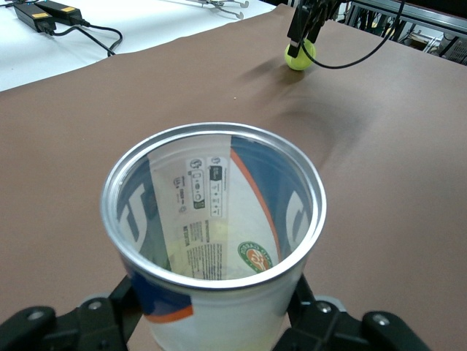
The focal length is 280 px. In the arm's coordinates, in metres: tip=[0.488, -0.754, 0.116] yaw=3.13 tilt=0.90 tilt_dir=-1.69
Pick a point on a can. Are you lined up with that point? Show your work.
Can: at (213, 208)
Spot straight below the gripper: (208, 345)
Error right in the image ≈ -0.006 m
Error up in the image ≈ 0.023 m
Image right, in the arm's axes = (cos(yaw), sin(yaw)) = (cos(3.13), sin(3.13)) = (-1.000, 0.012)
Image up, in the arm's axes = (-sin(yaw), cos(yaw)) = (-0.012, -1.000)
Move = error right × image right + error up × image up = -0.006 × (-1.000, 0.012) + 0.023 × (-0.012, -1.000) = (0.006, -0.023) m
New position = tip + move = (0.488, -0.754) + (0.006, -0.023) = (0.494, -0.777) m
Distance to move = √(0.006² + (-0.023)²) = 0.024 m
Lined up (within 0.02 m)? 0.024 ≥ 0.02, so no
